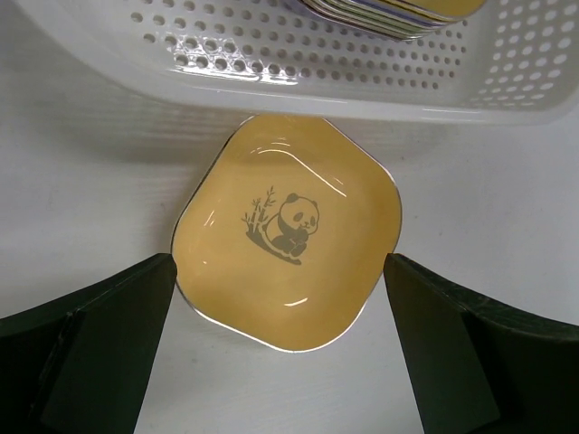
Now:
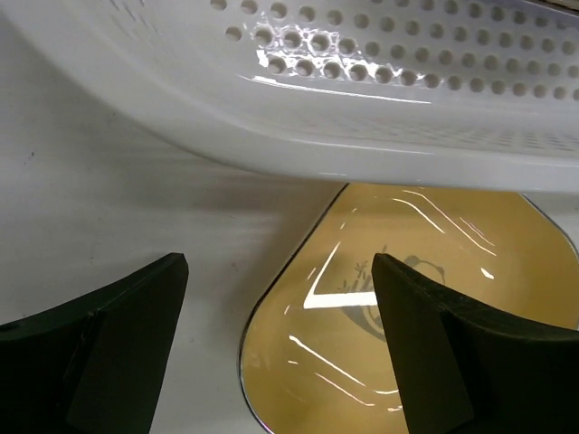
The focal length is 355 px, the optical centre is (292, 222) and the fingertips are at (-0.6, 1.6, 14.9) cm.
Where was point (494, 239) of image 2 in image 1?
[342, 178]
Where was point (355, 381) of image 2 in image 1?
[262, 288]
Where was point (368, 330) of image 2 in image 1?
[268, 250]
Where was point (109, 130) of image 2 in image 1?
[60, 104]
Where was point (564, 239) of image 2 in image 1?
[383, 170]
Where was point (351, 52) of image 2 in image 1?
[233, 52]
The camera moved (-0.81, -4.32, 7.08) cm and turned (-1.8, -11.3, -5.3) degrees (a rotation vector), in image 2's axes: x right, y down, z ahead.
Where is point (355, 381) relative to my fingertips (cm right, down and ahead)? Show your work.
In image 1: (262, 288)
Lens distortion: small
Corrected for the turn = (262, 288) rotated by (1.8, 11.3, 5.3) degrees = (327, 277)
Disparity in y = 277 - 381 = -104 px
Pixels from centre = 277 - 222 = 55 px
Depth = (focal length * move down - pixels from centre * move ahead) / disparity = (355 * (-4.32) - 55 * 7.08) / (-104) = (-1533.6 - 389.4) / (-104) = -1923 / (-104) = 18.5 cm
Right of the camera = (x - centre x) * depth / focal length = (355 - 292) * 18.5 / 355 = 3.3 cm
Down from the camera = (y - centre y) * depth / focal length = (381 - 222) * 18.5 / 355 = 8.3 cm
From the fingertips = (right, down, depth) - fingertips = (3.3, 8.3, 18.5) - (-0.6, 1.6, 14.9) = (3.9, 6.7, 3.6) cm
Would closing now pinch that exact spot? no
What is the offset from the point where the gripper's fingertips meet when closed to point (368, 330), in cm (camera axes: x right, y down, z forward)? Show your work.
In image 1: (268, 250)
Lens distortion: small
Corrected for the turn = (268, 250) rotated by (1.8, 11.3, 5.3) degrees = (336, 240)
Disparity in y = 240 - 330 = -90 px
Pixels from centre = 240 - 222 = 18 px
Depth = (focal length * move down - pixels from centre * move ahead) / disparity = (355 * (-4.32) - 18 * 7.08) / (-90) = (-1533.6 - 127.44) / (-90) = -1661.04 / (-90) = 18.5 cm
Right of the camera = (x - centre x) * depth / focal length = (368 - 292) * 18.5 / 355 = 4.0 cm
Down from the camera = (y - centre y) * depth / focal length = (330 - 222) * 18.5 / 355 = 5.6 cm
From the fingertips = (right, down, depth) - fingertips = (4.0, 5.6, 18.5) - (-0.6, 1.6, 14.9) = (4.6, 4.0, 3.6) cm
Would closing now pinch that exact spot? no
